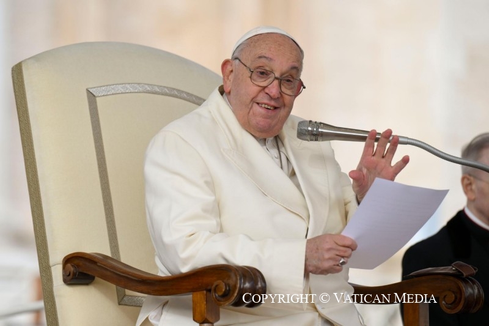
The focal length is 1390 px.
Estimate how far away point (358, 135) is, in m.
4.590
